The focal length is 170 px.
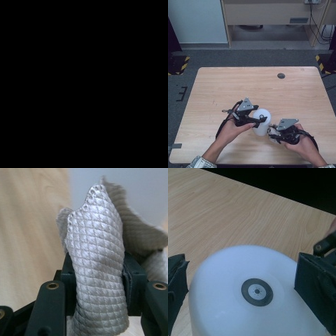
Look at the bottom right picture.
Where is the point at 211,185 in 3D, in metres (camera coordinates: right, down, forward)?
(-0.108, -0.176, 0.435)

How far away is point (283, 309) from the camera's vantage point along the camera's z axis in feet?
0.296

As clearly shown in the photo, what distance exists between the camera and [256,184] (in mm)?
554

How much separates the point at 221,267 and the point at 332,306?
0.057 meters

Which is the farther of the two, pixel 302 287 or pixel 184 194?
pixel 184 194

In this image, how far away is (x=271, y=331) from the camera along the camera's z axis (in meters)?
0.081

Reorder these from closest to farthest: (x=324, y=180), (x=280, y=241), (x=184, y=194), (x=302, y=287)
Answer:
1. (x=302, y=287)
2. (x=280, y=241)
3. (x=184, y=194)
4. (x=324, y=180)

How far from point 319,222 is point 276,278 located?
34.9 centimetres

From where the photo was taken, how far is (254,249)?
12.1cm

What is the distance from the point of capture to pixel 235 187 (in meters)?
0.455

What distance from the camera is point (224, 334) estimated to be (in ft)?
0.248

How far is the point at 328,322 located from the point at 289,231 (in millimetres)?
298

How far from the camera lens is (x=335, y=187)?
0.489m

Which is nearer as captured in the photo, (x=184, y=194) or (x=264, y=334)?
(x=264, y=334)

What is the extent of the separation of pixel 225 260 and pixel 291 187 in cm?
48.5

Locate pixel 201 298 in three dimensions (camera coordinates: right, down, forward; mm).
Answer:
(-26, 24, 85)

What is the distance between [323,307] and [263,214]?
323mm

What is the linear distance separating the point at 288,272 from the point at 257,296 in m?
0.027

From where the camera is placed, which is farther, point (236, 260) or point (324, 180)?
point (324, 180)

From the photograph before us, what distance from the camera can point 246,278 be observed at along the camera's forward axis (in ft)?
0.319

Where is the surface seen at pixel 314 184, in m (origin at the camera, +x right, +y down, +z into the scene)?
(0.169, -0.186, 0.504)

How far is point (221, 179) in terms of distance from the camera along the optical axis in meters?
0.472

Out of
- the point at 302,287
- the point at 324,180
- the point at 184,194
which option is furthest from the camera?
the point at 324,180
